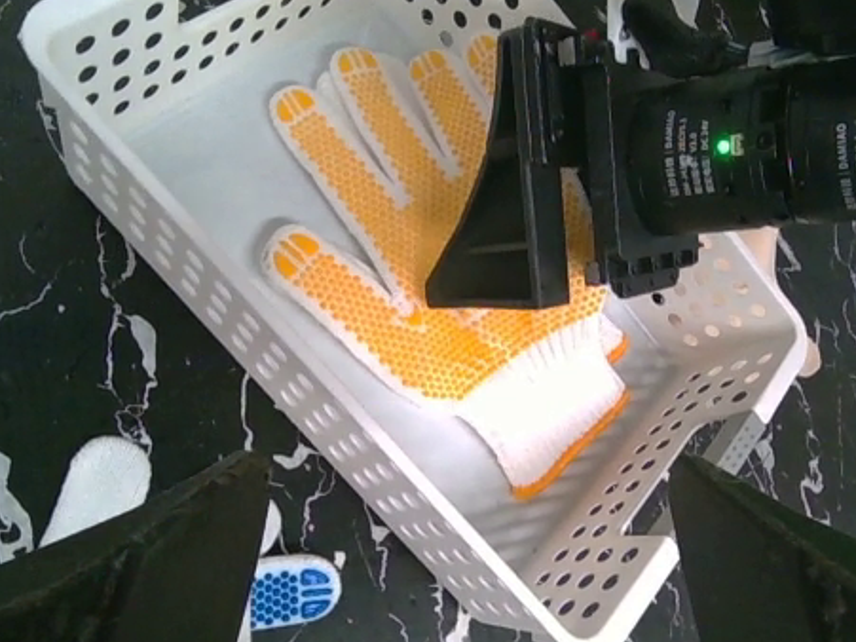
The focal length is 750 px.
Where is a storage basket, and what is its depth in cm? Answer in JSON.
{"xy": [158, 95], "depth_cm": 31.4}
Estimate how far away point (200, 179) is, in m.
0.329
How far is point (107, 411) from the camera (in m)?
0.293
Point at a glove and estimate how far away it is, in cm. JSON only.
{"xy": [526, 378], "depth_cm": 35.5}
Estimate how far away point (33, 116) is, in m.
0.308
